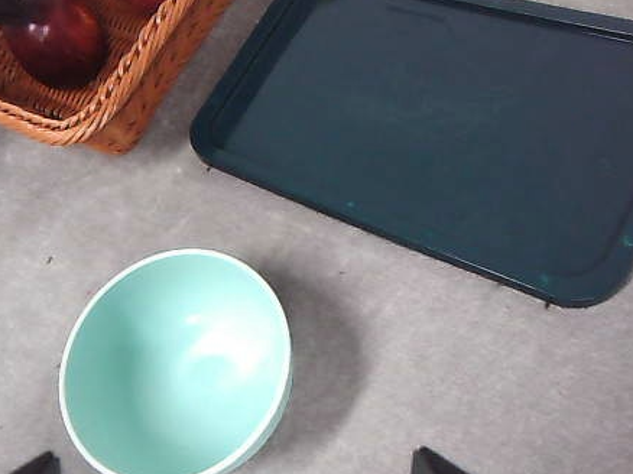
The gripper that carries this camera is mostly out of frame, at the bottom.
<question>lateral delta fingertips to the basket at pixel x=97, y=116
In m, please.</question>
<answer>Left by 0.081 meters</answer>
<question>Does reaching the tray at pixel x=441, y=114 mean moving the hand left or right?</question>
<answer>Right</answer>
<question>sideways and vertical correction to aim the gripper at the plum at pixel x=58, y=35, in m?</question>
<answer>Left by 0.115 meters, up by 0.088 meters</answer>
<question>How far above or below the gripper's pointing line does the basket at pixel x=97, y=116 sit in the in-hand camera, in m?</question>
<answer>Up by 0.042 meters</answer>
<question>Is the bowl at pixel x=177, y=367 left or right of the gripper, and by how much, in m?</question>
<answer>Left by 0.033 meters</answer>
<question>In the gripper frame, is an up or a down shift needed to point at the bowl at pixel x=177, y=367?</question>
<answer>Down</answer>
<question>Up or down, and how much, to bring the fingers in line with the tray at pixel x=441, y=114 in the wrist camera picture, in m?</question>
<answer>Up by 0.044 meters</answer>
